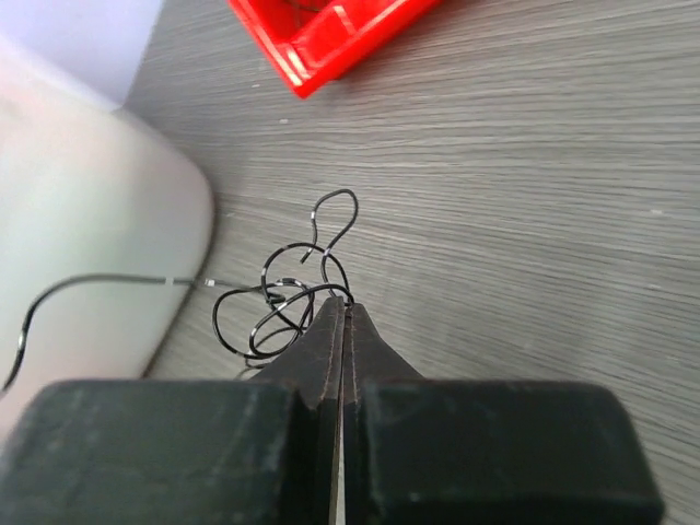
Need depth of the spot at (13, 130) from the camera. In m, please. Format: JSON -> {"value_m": 0.190}
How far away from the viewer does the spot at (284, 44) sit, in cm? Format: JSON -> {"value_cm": 22.0}
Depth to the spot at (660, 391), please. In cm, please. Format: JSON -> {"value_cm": 13.0}
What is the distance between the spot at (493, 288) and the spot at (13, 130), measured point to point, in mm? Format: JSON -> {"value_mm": 220}
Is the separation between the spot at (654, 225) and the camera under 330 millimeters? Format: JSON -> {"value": true}
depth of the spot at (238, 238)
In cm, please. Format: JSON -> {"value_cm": 27.9}
